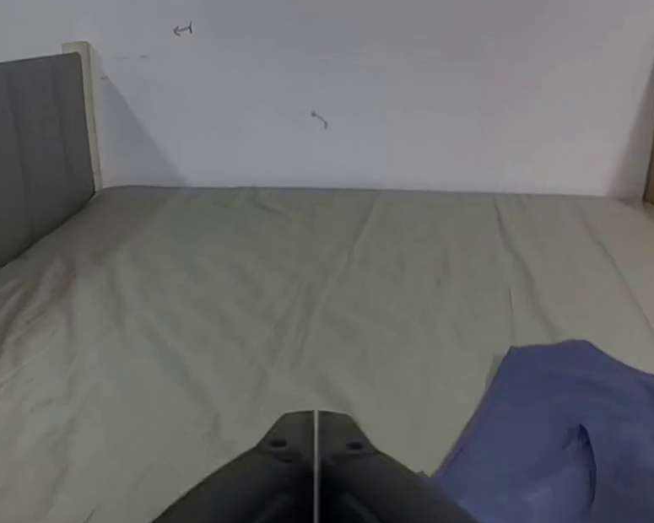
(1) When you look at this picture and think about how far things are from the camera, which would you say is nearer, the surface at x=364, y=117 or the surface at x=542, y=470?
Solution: surface at x=542, y=470
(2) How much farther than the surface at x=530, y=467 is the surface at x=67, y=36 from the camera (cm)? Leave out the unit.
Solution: 63.4
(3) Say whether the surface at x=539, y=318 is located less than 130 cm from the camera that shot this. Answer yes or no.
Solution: yes
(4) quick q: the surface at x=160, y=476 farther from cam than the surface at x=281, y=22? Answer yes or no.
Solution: no
